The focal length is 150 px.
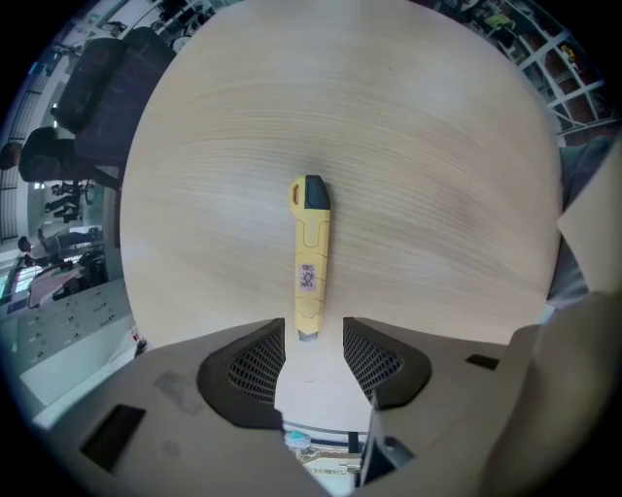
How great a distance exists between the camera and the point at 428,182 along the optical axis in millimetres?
197

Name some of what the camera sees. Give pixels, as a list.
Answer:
- table (437, 193)
